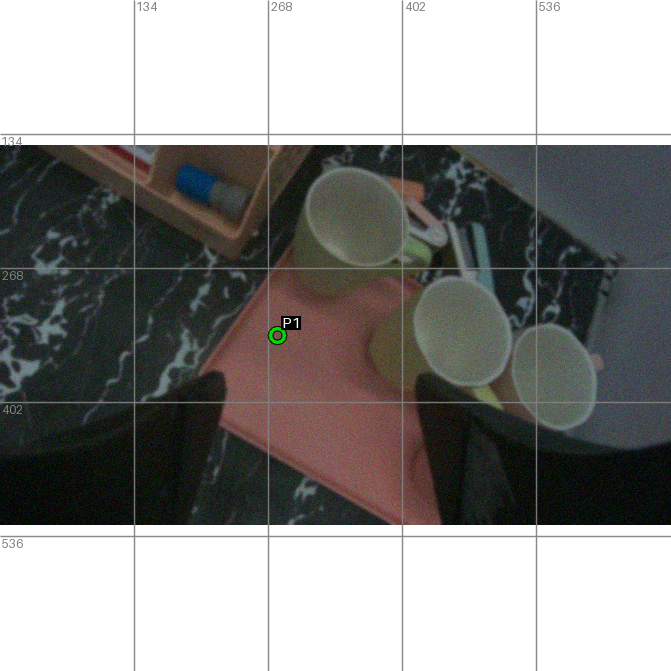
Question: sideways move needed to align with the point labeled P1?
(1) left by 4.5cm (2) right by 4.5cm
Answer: 1

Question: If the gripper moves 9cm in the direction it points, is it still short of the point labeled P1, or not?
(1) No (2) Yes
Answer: 2

